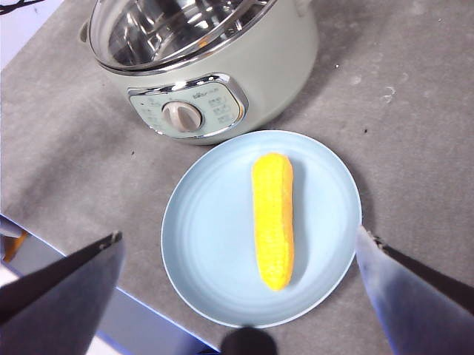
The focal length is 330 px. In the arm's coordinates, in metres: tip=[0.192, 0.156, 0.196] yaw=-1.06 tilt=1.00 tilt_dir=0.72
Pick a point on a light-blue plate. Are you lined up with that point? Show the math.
Light-blue plate: pixel (208, 251)
Where the gripper would land if lowered straight down: (310, 326)
Error right in the image ~ -0.095 m
Error up in the image ~ 0.075 m
Image right, in the arm's axes = (cos(yaw), sin(yaw)) = (cos(-1.06), sin(-1.06)) = (0.489, -0.872)
Image up, in the arm's axes = (-sin(yaw), cos(yaw)) = (0.872, 0.489)
Move = error right * image right + error up * image up = -0.095 * (0.489, -0.872) + 0.075 * (0.872, 0.489) = (0.019, 0.120) m
Target = tip + move = (0.192, 0.156) + (0.019, 0.120) = (0.211, 0.276) m
Length of the move = sqrt(0.019**2 + 0.120**2) = 0.121 m
Lined up (within 0.02 m)? 0.121 >= 0.02, so no
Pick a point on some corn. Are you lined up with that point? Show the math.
Corn: pixel (272, 170)
Where the gripper would land if lowered straight down: (310, 326)
Error right in the image ~ -0.014 m
Error up in the image ~ 0.132 m
Image right, in the arm's axes = (cos(yaw), sin(yaw)) = (cos(-1.06), sin(-1.06)) = (0.489, -0.872)
Image up, in the arm's axes = (-sin(yaw), cos(yaw)) = (0.872, 0.489)
Move = error right * image right + error up * image up = -0.014 * (0.489, -0.872) + 0.132 * (0.872, 0.489) = (0.108, 0.077) m
Target = tip + move = (0.192, 0.156) + (0.108, 0.077) = (0.300, 0.233) m
Length of the move = sqrt(0.108**2 + 0.077**2) = 0.133 m
Lined up (within 0.02 m)? 0.133 >= 0.02, so no
